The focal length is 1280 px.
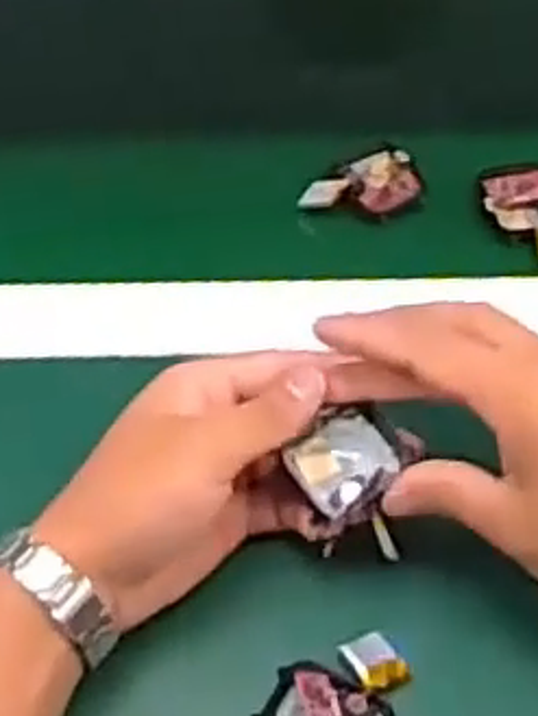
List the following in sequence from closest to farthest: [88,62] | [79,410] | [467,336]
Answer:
[467,336] → [79,410] → [88,62]

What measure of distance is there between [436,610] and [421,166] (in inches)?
8.96

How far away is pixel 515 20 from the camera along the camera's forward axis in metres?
0.824

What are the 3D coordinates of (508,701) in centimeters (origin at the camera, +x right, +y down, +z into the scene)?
(8.7, 12.4, 48.1)

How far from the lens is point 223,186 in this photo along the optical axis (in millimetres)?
874

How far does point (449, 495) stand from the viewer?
46.2 cm

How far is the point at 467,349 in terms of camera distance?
1.478ft

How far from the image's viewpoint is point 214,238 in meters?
0.884

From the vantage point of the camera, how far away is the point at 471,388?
1.453 ft

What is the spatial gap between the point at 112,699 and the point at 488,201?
29.0 cm

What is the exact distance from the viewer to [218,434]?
1.542ft

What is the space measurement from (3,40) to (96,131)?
0.086 metres

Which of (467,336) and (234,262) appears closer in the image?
(467,336)

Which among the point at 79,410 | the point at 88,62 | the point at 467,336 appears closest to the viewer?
the point at 467,336

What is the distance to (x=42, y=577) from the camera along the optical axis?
0.445m

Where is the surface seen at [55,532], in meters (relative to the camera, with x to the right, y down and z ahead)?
(-0.075, 0.061, 0.455)

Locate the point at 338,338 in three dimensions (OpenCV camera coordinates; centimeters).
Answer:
(2.5, -0.7, 46.0)

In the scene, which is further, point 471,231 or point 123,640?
point 471,231

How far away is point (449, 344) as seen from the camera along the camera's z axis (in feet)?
1.482

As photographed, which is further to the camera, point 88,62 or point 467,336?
point 88,62

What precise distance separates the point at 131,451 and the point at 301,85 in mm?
454

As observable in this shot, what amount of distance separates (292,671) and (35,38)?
488 mm

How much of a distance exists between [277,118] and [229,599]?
44.3cm
